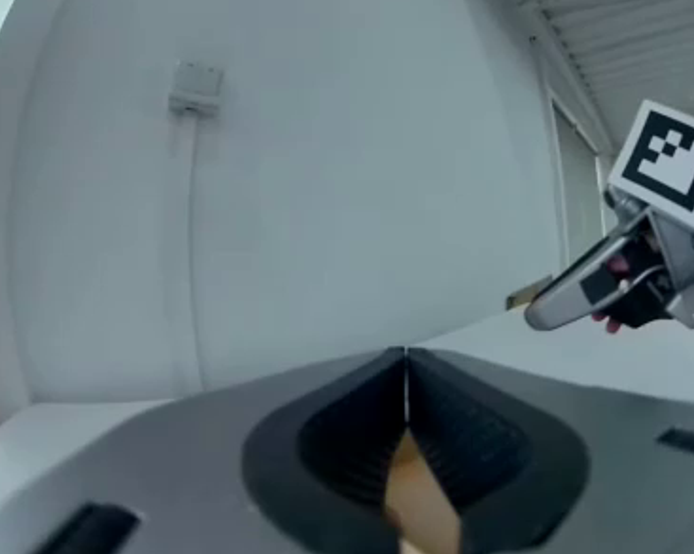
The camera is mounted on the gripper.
### The surface at (218, 242) further away than the surface at (401, 33)? True or false?
false

### Of the surface at (348, 169) and the surface at (254, 280), which one is farther from the camera?
the surface at (348, 169)

### is the surface at (318, 63) behind the surface at (449, 61) depth-wise
True or false?
false

### how far away is the surface at (173, 218) from the camera in this shot
17.8 inches

